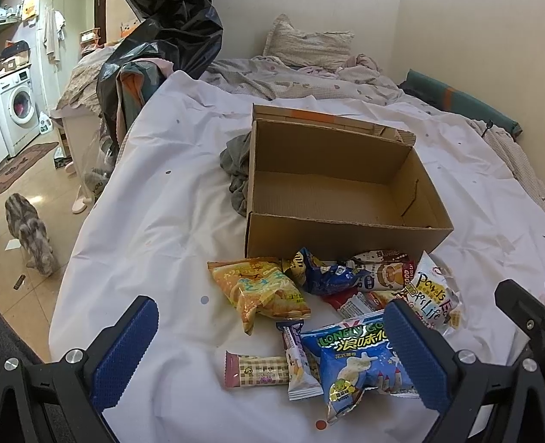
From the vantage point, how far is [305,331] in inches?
10.67

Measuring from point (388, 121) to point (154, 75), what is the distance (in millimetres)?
750

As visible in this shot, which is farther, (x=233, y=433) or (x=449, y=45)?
(x=449, y=45)

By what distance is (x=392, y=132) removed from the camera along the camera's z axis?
485 mm

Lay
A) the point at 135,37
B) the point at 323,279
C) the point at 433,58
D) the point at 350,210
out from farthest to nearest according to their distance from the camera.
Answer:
the point at 433,58
the point at 135,37
the point at 350,210
the point at 323,279

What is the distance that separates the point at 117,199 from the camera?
0.379 meters

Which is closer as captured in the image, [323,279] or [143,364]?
[143,364]

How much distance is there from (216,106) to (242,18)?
109.6 cm

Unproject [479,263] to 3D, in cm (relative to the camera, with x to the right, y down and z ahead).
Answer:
(36.3, 7.3, 35.7)

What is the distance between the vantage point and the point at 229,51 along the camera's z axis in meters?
1.432

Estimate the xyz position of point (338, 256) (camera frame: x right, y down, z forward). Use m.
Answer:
(0.087, 0.046, 0.342)

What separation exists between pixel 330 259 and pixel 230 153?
27.8cm

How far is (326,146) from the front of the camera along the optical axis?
415 mm

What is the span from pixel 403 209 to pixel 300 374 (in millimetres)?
346

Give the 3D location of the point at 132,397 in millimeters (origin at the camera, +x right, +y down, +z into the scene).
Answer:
(-121, 152, 169)

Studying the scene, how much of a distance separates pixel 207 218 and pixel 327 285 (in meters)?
0.217

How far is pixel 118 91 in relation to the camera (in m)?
0.522

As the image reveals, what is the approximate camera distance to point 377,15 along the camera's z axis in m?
1.384

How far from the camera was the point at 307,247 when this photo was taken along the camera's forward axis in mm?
319

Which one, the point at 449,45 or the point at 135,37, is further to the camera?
the point at 449,45

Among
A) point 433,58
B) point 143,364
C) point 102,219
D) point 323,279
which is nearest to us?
point 143,364

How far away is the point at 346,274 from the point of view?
0.265 m

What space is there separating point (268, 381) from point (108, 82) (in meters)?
0.810
